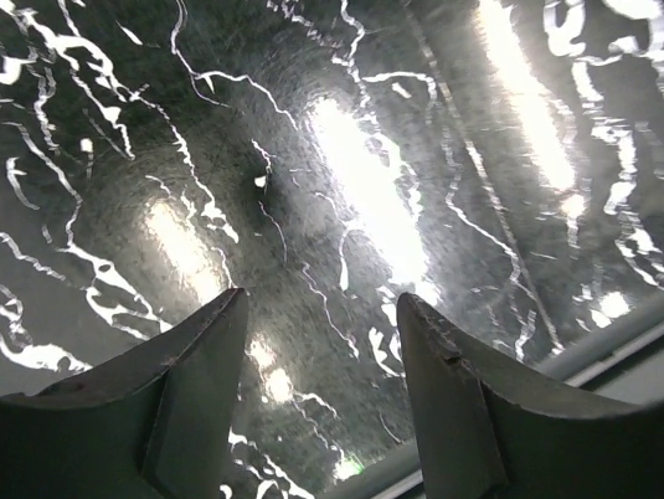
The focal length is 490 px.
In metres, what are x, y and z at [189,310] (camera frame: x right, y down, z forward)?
(-0.081, 0.035, 0.276)

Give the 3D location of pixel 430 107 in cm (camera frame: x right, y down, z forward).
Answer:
(5.4, -7.9, 26.7)

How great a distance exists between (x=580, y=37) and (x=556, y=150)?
0.063 m

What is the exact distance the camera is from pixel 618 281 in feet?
1.034

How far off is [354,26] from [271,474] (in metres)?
0.273

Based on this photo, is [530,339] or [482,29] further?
[530,339]

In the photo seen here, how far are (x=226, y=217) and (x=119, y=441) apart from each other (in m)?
0.211

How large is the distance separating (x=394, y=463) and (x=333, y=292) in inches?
5.16

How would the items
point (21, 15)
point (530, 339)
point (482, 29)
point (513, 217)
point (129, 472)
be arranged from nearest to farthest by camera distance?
point (129, 472)
point (21, 15)
point (482, 29)
point (513, 217)
point (530, 339)

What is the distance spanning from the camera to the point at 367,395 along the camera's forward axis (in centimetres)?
30.8

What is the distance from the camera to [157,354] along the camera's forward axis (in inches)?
3.63

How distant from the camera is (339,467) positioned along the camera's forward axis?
1.044 ft

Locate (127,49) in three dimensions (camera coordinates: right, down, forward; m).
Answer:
(-0.102, -0.100, 0.236)

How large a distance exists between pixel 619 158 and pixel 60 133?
318mm

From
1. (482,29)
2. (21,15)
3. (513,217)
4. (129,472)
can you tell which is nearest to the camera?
(129,472)

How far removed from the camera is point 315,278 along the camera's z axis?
28.2 centimetres

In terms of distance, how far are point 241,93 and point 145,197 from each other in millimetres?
75

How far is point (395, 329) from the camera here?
29.9cm

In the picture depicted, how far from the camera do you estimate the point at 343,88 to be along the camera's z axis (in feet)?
0.844

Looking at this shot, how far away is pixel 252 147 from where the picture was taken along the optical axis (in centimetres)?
25.8

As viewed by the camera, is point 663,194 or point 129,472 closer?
point 129,472

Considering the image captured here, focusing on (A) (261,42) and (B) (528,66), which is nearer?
(A) (261,42)

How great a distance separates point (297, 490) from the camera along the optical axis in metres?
0.318
